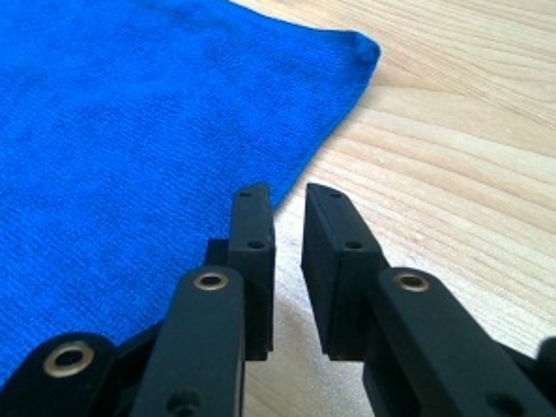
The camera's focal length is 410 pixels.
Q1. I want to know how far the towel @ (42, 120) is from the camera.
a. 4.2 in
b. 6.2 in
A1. b

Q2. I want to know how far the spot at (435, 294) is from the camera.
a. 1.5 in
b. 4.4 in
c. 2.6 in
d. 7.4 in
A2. c

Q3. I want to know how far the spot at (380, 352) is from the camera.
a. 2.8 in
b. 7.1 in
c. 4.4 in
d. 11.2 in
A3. a

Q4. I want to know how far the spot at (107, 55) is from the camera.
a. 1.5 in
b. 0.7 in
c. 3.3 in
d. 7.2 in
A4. d

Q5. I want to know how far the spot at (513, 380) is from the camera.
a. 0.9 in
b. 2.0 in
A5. b

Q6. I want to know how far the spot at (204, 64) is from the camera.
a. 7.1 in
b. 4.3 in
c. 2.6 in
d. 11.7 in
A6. a

